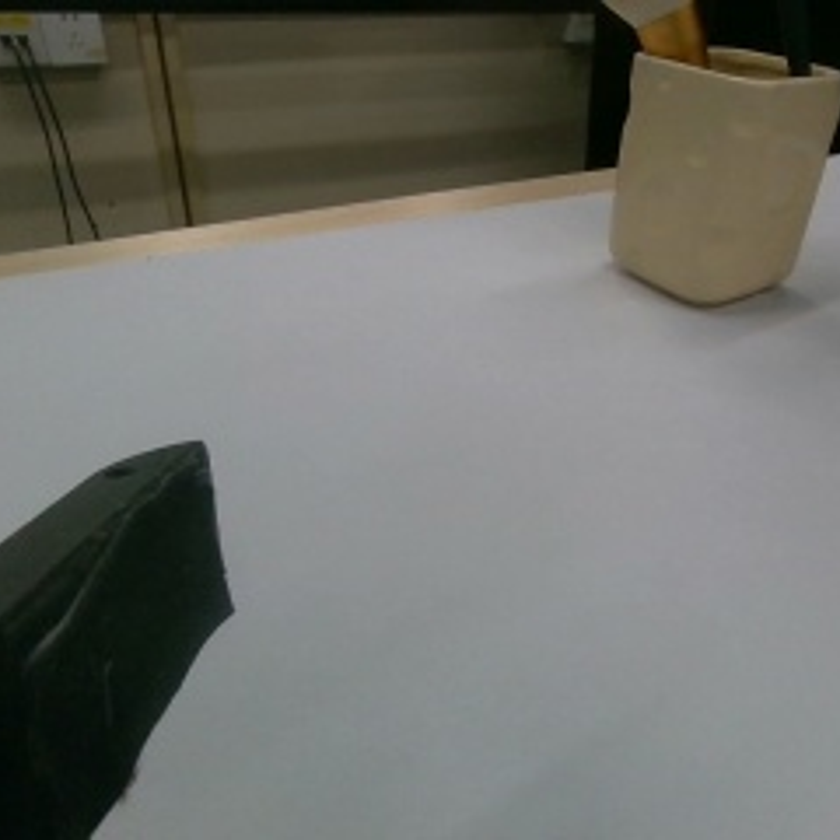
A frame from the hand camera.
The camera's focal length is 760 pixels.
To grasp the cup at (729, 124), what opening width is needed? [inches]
4 in
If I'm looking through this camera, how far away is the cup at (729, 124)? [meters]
0.33 m
